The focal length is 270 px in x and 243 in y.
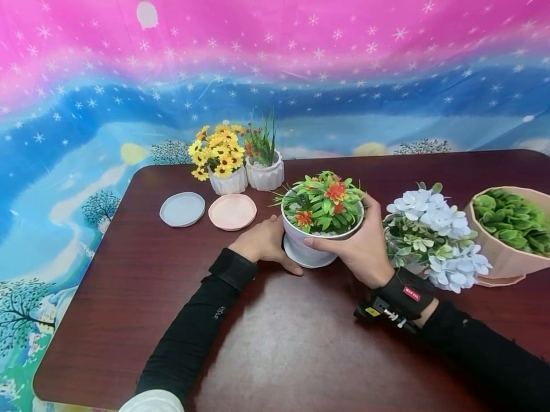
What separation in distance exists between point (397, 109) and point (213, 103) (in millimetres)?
401

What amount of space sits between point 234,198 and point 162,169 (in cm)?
28.3

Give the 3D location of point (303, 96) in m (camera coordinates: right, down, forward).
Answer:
(0.057, -0.250, 0.568)

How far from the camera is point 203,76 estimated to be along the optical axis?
0.540 m

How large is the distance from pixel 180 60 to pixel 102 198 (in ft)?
1.269

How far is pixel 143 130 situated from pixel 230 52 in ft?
0.948

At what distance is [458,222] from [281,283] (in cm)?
28.6

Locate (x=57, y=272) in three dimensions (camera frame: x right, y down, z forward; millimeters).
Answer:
(-391, 135, 438)

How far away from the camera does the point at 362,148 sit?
70.5cm

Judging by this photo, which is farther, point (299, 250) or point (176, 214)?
point (176, 214)

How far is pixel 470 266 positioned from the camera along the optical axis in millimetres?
374

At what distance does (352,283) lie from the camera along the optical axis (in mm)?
498

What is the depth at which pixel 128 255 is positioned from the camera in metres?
0.544

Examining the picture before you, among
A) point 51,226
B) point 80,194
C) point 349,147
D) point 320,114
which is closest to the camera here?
point 51,226

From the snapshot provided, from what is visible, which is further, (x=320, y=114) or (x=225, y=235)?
(x=320, y=114)

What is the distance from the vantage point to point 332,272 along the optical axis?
51.1 centimetres

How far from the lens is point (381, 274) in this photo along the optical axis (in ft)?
1.253

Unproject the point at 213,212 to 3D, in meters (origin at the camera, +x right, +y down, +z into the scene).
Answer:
(-0.140, 0.016, 0.603)

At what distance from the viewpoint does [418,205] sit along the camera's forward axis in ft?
1.289

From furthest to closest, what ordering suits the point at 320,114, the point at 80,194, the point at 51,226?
the point at 320,114 > the point at 80,194 > the point at 51,226

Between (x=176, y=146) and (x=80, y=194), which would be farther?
(x=176, y=146)

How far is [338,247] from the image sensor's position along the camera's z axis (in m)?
0.397

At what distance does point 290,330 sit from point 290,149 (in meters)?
0.460
